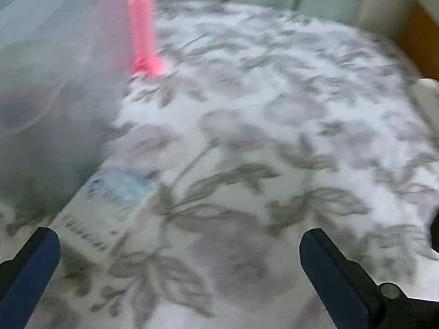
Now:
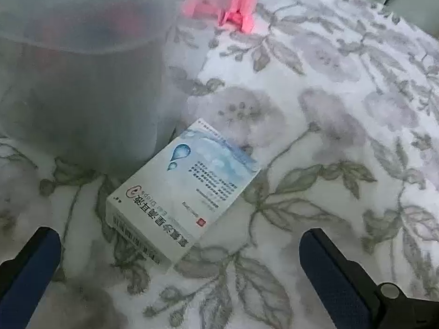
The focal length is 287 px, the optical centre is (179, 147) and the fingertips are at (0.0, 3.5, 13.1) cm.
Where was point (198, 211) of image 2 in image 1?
[110, 226]
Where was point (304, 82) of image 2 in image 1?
[205, 106]
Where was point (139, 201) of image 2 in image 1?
[69, 225]
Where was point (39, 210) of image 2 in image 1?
[8, 247]
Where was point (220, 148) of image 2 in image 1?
[124, 177]
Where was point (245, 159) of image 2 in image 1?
[144, 182]
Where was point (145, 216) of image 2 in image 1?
[74, 235]
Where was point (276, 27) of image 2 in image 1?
[183, 63]
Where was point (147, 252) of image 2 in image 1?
[84, 262]
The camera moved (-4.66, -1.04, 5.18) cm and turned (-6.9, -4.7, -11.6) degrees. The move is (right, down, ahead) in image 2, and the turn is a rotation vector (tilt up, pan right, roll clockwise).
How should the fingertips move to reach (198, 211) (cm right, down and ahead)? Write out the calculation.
In image 1: (110, 226)
Lens distortion: small
Corrected for the turn = (110, 226) rotated by (6.9, 4.7, 11.6) degrees = (125, 177)
Parallax in x = 125 − 198 = -73 px
Pixels from centre = 125 − 179 = -54 px
Depth = (focal length × move right − pixels from centre × move ahead) ÷ parallax = (287 × (-4.66) − (-54) × 5.18) ÷ (-73) = (-1337.42 − (-279.72)) ÷ (-73) = -1057.7 ÷ (-73) = 14.5 cm
Right of the camera = (x − centre x) × depth ÷ focal length = (198 − 179) × 14.5 ÷ 287 = 1.0 cm
Down from the camera = (y − centre y) × depth ÷ focal length = (211 − 147) × 14.5 ÷ 287 = 3.2 cm
Offset = (right, down, depth) − fingertips = (1.0, 3.2, 14.5) − (0.0, 3.5, 13.1) = (1.0, -0.3, 1.4) cm
Would closing now pinch that exact spot? maybe
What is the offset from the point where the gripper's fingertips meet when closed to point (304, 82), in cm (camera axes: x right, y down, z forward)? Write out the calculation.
In image 1: (205, 106)
Lens distortion: too large to triangulate
Depth ≈ 22.4 cm
Right of the camera ≈ 10.8 cm
Down from the camera ≈ -5.6 cm
Offset = (right, down, depth) − fingertips = (10.8, -5.6, 22.4) − (0.0, 3.5, 13.1) = (10.8, -9.1, 9.3) cm
Would closing now pinch that exact spot? no
